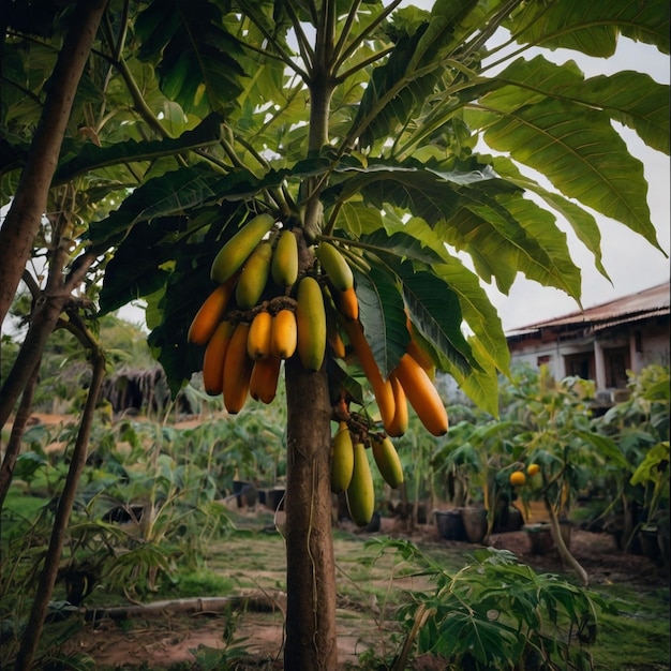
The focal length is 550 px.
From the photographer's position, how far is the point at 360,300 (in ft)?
4.21

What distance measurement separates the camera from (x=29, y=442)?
10.8 feet

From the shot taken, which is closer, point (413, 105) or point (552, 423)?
point (413, 105)

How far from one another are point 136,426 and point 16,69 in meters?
3.63

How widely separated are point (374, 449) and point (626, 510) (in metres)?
4.40

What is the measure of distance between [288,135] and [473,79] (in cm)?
107

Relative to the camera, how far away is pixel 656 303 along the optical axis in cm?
546

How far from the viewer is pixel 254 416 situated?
5.72 m

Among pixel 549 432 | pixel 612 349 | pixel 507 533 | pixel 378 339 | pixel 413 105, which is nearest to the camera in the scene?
pixel 378 339

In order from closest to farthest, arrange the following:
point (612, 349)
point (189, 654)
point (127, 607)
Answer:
point (189, 654) < point (127, 607) < point (612, 349)

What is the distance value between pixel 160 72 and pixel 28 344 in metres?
0.86

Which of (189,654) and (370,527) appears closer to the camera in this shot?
(189,654)

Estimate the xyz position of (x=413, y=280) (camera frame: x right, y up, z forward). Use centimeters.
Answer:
(19, 14, 138)

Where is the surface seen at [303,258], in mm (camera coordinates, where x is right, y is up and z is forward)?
(-80, 195, 1407)

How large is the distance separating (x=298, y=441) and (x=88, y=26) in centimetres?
96

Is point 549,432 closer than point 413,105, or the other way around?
point 413,105

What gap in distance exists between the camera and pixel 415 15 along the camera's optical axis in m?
1.77

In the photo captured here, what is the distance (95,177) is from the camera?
2199mm

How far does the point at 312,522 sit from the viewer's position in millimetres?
1309

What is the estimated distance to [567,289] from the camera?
1657 mm

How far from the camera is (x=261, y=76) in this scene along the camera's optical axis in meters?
2.09

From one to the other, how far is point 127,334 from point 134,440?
10.1ft

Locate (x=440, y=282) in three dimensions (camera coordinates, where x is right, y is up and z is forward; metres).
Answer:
(0.26, 0.13, 1.36)
